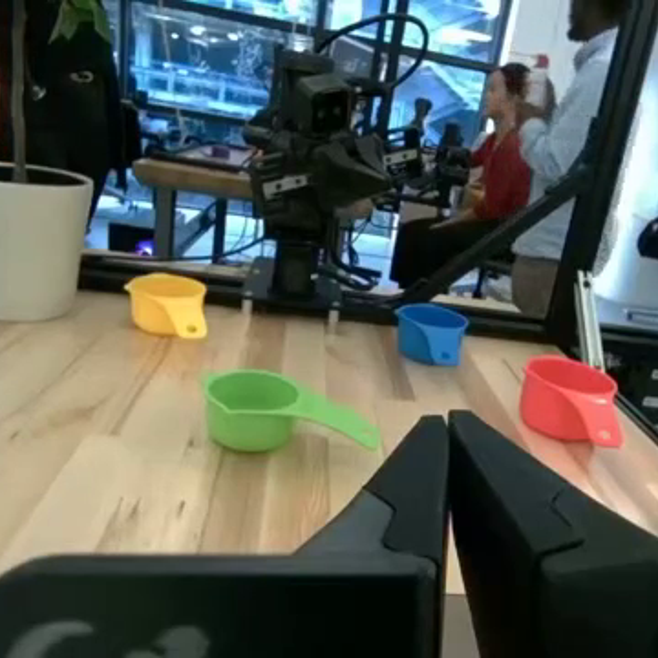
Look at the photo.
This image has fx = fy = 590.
**Which way should the gripper drift, left or right, to steer clear of the red measuring cup?
1: left 2: right**
1

**Suppose the red measuring cup was the goal and the gripper had been traveling to the right as the camera sees it. Has it stopped short or overshot?
1: stopped short 2: overshot**
1

